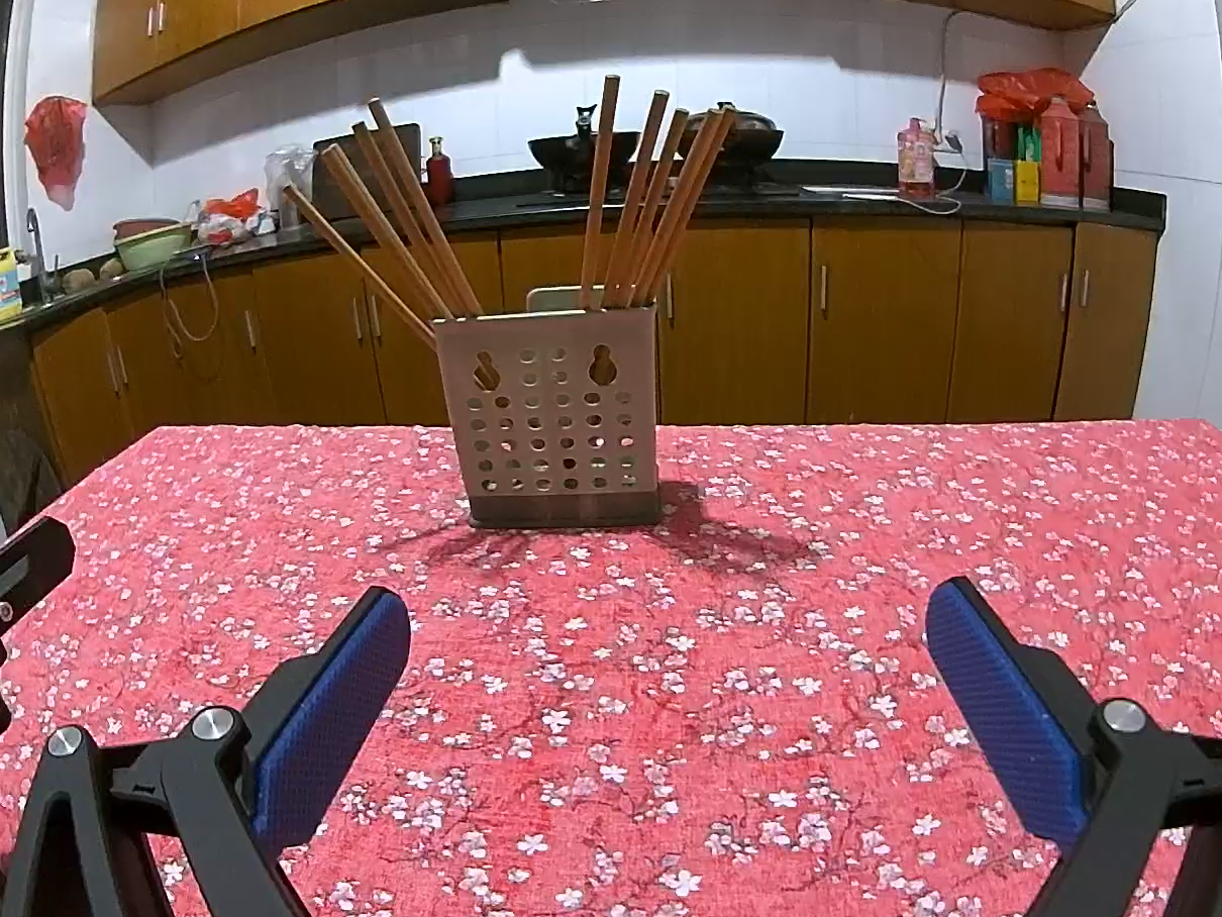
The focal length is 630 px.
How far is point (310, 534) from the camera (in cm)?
38.0
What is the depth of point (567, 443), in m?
0.378
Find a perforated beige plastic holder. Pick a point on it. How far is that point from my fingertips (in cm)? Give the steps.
Where the fingertips would meet: at (674, 580), depth ≈ 12.9 cm
Perforated beige plastic holder: at (549, 397), depth ≈ 36.1 cm
Forward = object depth - fingertip depth = 36.1 - 12.9 = 23.2 cm
Right of the fingertips ≈ -7.1 cm
Down from the fingertips ≈ -4.3 cm
Straight-line distance = √(forward² + right² + down²) = √(23.2² + (-7.1)² + (-4.3)²) = 24.6 cm
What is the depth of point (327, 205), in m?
1.819
